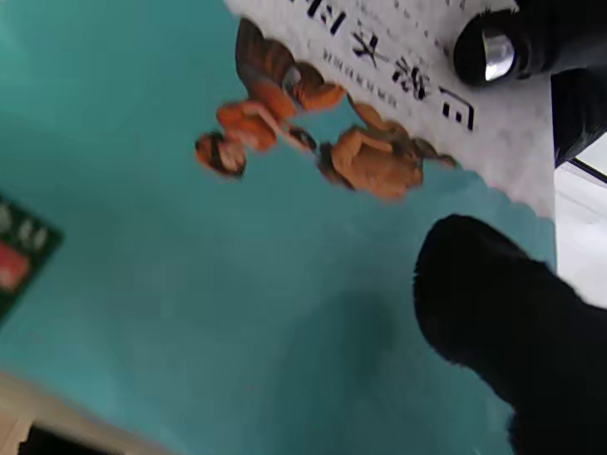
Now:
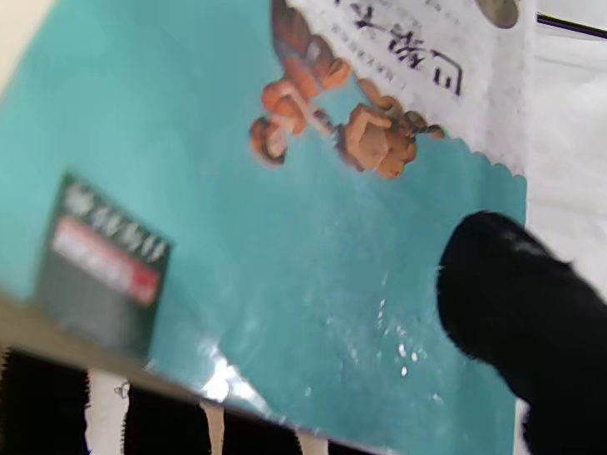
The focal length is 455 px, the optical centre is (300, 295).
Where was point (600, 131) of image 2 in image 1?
[593, 272]
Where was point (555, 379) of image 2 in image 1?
on the gripper
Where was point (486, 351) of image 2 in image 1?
on the gripper
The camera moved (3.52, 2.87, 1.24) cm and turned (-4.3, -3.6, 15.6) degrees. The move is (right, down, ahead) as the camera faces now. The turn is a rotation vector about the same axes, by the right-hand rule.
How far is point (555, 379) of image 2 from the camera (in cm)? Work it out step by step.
Same point in image 1: it moves with the camera, so can't triangulate
Depth by eye ≈ 6.0 cm
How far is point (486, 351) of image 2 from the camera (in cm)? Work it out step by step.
Same point in image 1: it moves with the camera, so can't triangulate
Depth by eye ≈ 7.1 cm
